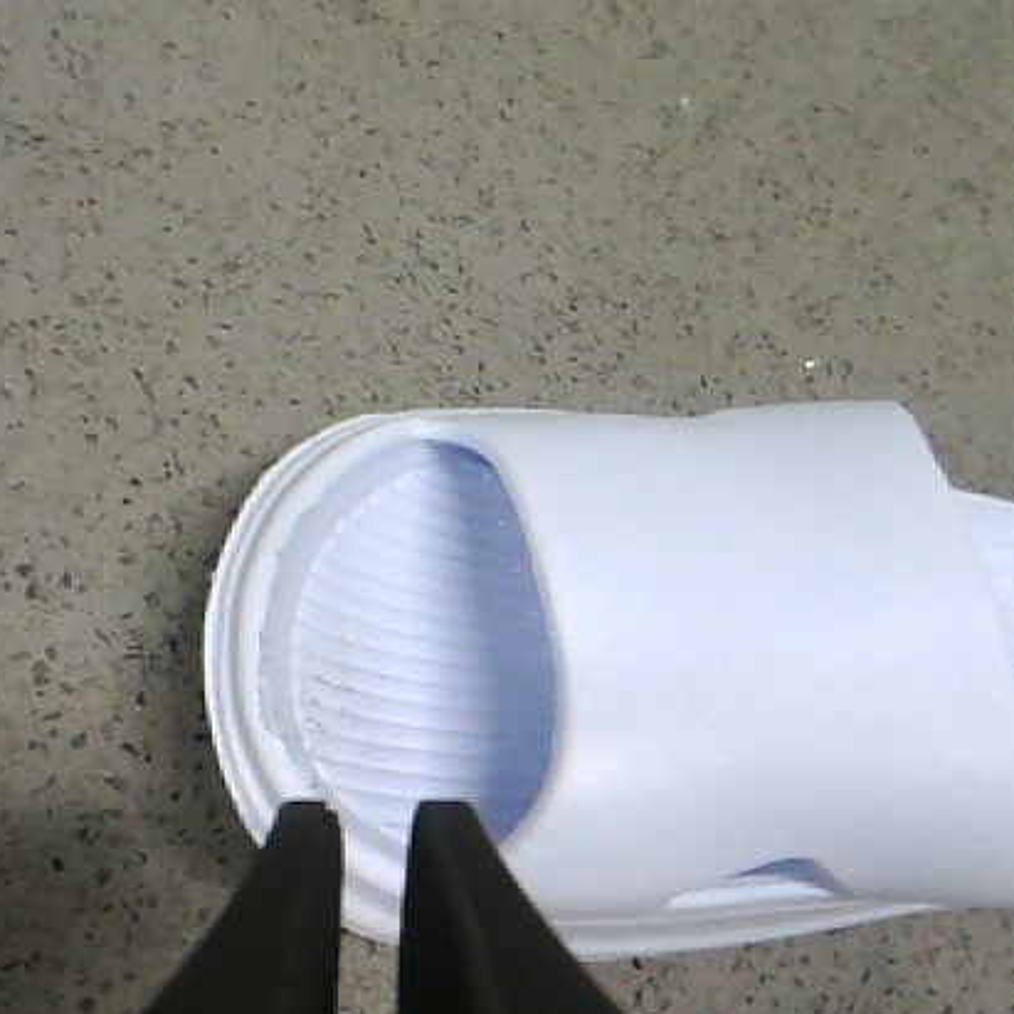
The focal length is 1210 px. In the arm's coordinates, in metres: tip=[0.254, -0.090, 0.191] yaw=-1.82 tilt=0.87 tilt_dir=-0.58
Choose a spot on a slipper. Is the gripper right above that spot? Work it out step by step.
Slipper: at (751, 684)
Where the gripper would land: (166, 978)
Offset right in the picture ≈ 0.072 m
Offset up in the picture ≈ 0.041 m
Picture right, in the arm's axes = (cos(yaw), sin(yaw)) = (cos(-1.82), sin(-1.82)) = (-0.247, -0.969)
Picture up, in the arm's axes = (-sin(yaw), cos(yaw)) = (0.969, -0.247)
Move = offset right * picture right + offset up * picture up = 0.072 * (-0.247, -0.969) + 0.041 * (0.969, -0.247) = (0.022, -0.080) m
New position = tip + move = (0.254, -0.090) + (0.022, -0.080) = (0.276, -0.170) m
Length of the move = sqrt(0.022^2 + (-0.080)^2) = 0.083 m
Lined up (within 0.02 m)? 0.083 >= 0.02, so no
